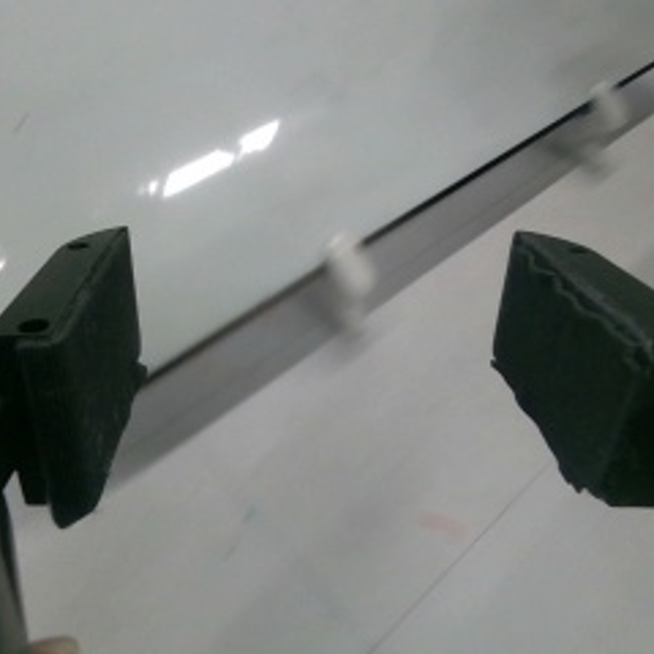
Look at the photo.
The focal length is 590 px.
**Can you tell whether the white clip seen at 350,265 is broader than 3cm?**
no

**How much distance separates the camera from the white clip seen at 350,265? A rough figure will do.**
20cm

